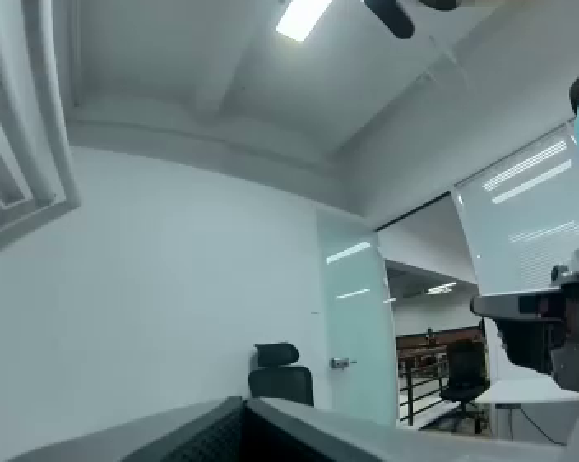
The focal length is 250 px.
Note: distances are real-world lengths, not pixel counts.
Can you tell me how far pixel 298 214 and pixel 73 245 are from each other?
1.811 m

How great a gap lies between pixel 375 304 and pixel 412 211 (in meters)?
1.008

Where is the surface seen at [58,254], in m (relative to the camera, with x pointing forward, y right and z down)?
(1.104, -1.367, 0.077)

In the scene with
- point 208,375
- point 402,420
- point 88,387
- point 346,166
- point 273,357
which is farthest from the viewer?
point 346,166

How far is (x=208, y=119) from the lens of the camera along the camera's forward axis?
7.689 feet

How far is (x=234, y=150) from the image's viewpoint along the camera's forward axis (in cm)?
246.4

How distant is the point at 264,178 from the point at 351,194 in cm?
119.7

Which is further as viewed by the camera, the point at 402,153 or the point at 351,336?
the point at 402,153

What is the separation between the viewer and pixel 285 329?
174.4 cm

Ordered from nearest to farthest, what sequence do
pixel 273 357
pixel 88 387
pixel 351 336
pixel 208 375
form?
1. pixel 88 387
2. pixel 208 375
3. pixel 273 357
4. pixel 351 336

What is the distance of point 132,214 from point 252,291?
100.3cm

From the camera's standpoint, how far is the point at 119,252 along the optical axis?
132.7 cm

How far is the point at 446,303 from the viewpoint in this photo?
4834mm

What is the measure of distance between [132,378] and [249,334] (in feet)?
2.649

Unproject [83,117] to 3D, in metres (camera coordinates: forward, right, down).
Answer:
(1.667, -1.696, -1.076)

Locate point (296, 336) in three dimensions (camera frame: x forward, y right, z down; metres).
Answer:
(1.771, 0.073, 0.788)

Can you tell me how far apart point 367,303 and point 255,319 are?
1.155m

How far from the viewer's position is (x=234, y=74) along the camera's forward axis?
2.176 metres

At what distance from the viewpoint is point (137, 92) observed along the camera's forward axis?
78.76 inches

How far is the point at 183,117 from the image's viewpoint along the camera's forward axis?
7.321ft

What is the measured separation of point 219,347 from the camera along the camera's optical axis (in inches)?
55.82

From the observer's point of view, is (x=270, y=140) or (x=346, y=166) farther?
(x=346, y=166)
